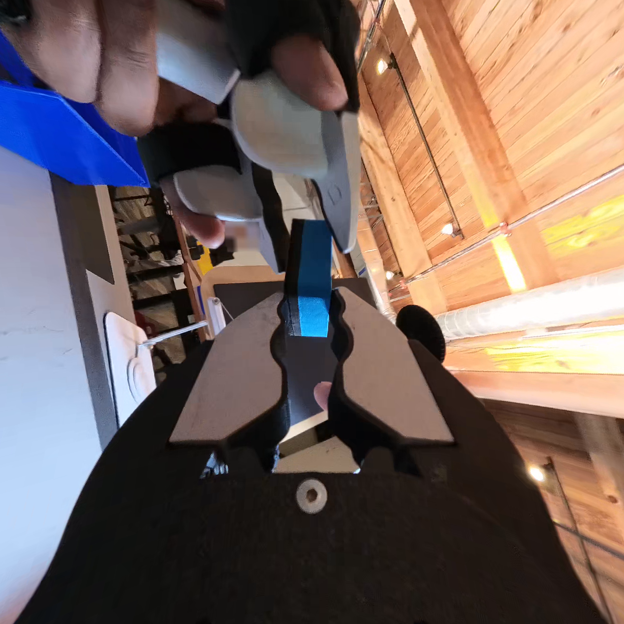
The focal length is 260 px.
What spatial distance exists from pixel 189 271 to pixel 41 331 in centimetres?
144.8

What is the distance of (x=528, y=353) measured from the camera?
6.542 feet

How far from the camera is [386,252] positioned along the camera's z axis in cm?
433.7

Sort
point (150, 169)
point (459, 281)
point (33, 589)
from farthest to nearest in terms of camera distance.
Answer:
point (459, 281), point (33, 589), point (150, 169)

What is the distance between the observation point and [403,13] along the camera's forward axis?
2.484m

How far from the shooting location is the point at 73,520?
5.0 centimetres

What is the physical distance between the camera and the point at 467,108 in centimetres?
230.7

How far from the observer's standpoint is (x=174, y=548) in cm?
4.3

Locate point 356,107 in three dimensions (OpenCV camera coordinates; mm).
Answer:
(19, -86, 110)

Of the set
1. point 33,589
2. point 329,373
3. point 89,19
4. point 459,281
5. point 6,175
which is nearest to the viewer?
point 89,19

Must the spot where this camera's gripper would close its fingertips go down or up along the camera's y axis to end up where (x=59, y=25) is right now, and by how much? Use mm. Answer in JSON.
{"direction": "up", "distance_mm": 75}

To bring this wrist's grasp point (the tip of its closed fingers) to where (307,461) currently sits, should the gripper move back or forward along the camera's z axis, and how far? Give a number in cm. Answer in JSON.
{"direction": "forward", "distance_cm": 475.9}

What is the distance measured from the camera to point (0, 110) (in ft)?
0.707

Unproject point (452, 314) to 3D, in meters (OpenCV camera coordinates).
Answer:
(1.254, 0.022, 2.341)

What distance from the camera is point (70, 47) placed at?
80 mm

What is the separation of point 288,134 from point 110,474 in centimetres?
11.8

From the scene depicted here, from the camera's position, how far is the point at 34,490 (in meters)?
0.216

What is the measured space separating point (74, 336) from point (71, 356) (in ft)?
0.090

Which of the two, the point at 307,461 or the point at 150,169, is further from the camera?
the point at 307,461

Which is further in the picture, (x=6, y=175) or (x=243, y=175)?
(x=6, y=175)

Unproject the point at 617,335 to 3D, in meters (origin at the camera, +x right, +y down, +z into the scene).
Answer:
(1.774, 0.135, 1.521)

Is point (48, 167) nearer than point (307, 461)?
Yes

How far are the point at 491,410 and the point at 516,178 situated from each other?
2524 mm

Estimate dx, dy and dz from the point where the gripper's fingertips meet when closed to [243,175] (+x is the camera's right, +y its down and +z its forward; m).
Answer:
(-0.038, -0.068, 0.005)

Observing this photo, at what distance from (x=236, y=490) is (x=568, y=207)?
9.526 feet

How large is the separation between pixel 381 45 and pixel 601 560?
5.935 m

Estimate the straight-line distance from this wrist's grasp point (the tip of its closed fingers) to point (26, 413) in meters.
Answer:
0.277
